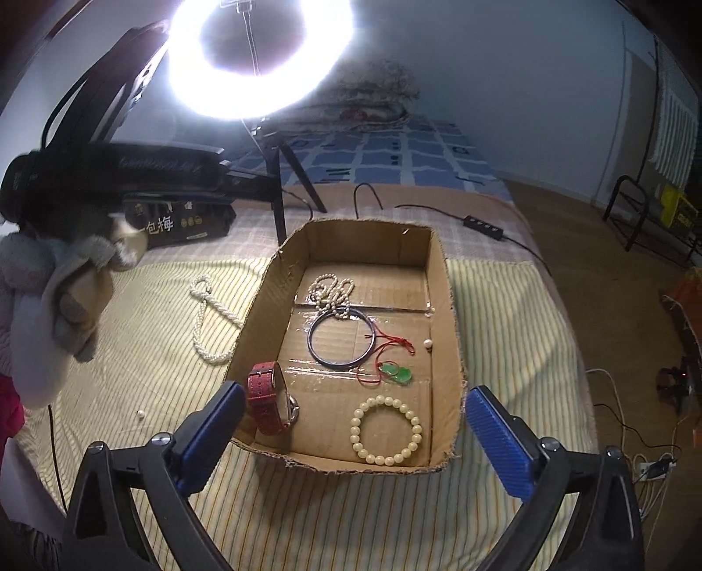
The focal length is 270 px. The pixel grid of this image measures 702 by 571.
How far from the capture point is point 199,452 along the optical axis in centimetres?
6.8

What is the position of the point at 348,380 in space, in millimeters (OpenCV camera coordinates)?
(-4, 70, 247)

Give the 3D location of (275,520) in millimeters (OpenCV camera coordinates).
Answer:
(-64, 179, 166)

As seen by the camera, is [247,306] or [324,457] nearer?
[324,457]

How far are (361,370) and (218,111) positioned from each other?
0.41 m

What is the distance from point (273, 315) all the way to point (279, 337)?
0.081ft

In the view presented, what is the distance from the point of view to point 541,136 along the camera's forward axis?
1.10 m

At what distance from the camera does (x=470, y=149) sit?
81.9 cm

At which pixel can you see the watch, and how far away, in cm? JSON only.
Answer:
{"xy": [270, 404], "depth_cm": 18.0}

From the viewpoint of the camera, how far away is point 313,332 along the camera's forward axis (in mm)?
287

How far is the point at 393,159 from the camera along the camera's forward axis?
2.312 ft

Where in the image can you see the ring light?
[259,57]

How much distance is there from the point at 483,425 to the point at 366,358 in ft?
0.58

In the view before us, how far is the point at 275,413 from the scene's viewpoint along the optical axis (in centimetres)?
18.0

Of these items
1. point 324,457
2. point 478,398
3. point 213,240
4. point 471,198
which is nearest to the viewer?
point 478,398

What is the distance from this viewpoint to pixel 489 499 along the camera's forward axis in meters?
0.16

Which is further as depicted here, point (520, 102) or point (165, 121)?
point (520, 102)

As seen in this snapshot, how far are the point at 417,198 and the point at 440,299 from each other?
305 mm

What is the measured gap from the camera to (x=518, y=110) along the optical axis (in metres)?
1.04
